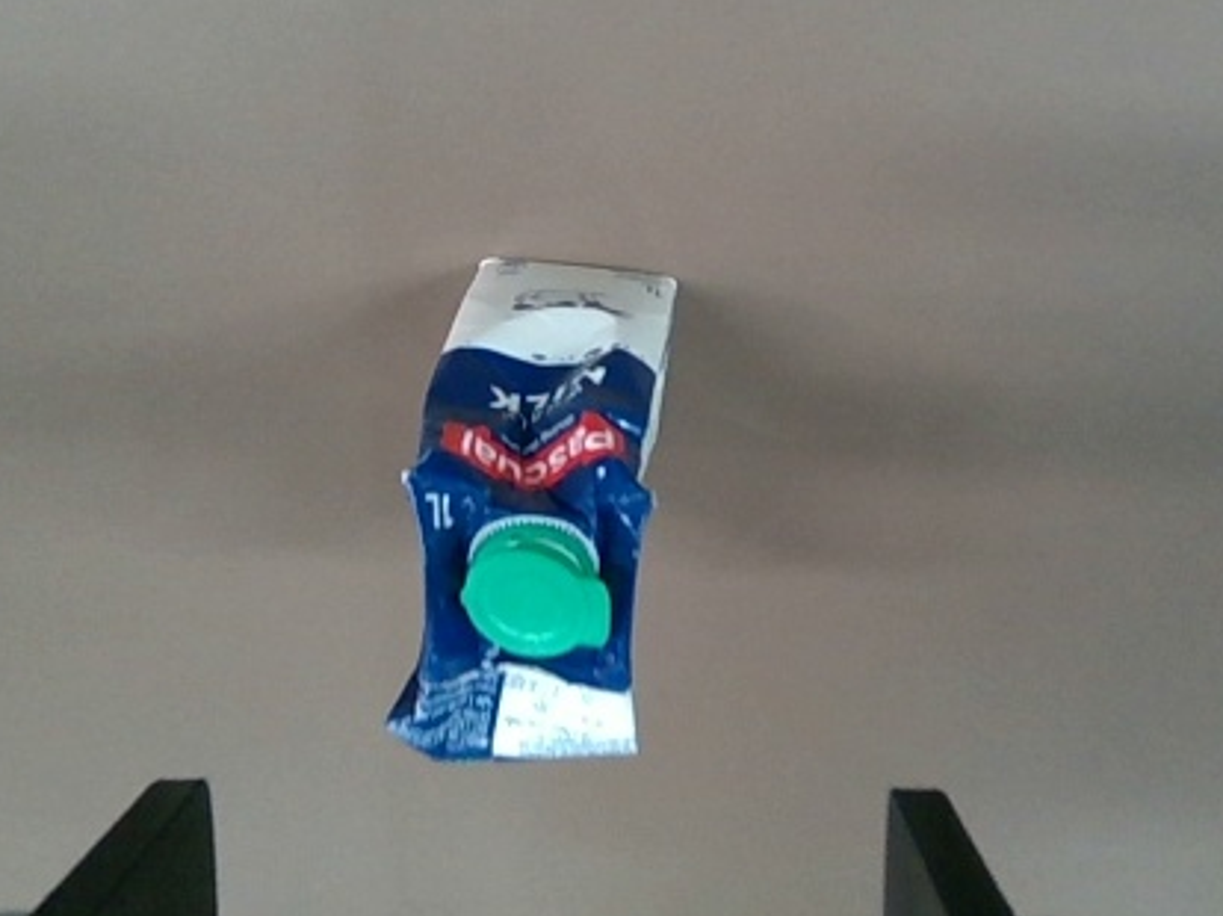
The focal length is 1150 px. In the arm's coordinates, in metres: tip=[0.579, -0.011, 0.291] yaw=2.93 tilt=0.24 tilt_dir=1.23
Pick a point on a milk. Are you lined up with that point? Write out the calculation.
Milk: pixel (542, 548)
Where the gripper would land: (602, 469)
Error right in the picture ~ -0.013 m
Error up in the picture ~ -0.012 m
Picture right, in the arm's axes = (cos(yaw), sin(yaw)) = (cos(2.93), sin(2.93)) = (-0.978, 0.210)
Picture up, in the arm's axes = (-sin(yaw), cos(yaw)) = (-0.210, -0.978)
Move = error right * picture right + error up * picture up = -0.013 * (-0.978, 0.210) + (-0.012) * (-0.210, -0.978) = (0.015, 0.009) m
New position = tip + move = (0.579, -0.011) + (0.015, 0.009) = (0.594, -0.002) m
Length of the move = sqrt(0.015**2 + 0.009**2) = 0.017 m
Lined up (within 0.02 m)? 0.017 < 0.02, so yes
